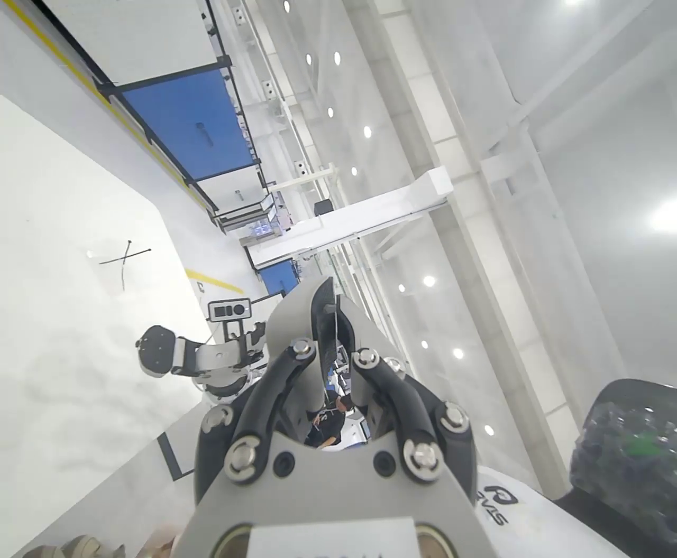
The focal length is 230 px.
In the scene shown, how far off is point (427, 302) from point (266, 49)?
18.015ft

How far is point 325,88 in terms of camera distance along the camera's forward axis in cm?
427.9

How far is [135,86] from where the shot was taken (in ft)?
5.11

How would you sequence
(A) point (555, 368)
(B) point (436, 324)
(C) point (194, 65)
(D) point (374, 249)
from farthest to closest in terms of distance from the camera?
(D) point (374, 249) → (B) point (436, 324) → (A) point (555, 368) → (C) point (194, 65)

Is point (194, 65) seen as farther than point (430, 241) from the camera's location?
No

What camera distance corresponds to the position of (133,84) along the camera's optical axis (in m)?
1.54

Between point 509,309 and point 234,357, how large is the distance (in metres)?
3.67

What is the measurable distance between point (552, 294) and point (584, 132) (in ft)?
5.28

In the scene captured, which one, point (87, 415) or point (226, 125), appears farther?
point (226, 125)

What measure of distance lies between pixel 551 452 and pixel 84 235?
5.00 m

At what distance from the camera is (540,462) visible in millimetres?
3371

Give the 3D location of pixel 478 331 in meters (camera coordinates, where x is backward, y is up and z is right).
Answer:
(-3.593, -0.683, 2.236)

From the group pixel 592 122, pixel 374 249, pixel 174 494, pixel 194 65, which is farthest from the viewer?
pixel 374 249

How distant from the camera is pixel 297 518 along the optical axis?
0.165 ft

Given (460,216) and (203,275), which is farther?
(460,216)

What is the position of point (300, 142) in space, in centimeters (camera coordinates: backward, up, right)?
(-462.1, 282.9, -61.8)

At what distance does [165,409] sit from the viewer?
1.378 ft

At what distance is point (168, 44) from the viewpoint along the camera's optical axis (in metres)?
1.43

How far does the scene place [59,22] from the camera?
121.6 centimetres

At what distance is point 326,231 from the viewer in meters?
3.42

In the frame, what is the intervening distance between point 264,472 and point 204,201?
3.25m

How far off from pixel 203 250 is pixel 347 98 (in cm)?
369.9

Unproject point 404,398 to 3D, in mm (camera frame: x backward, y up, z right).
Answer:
(-72, -34, 22)
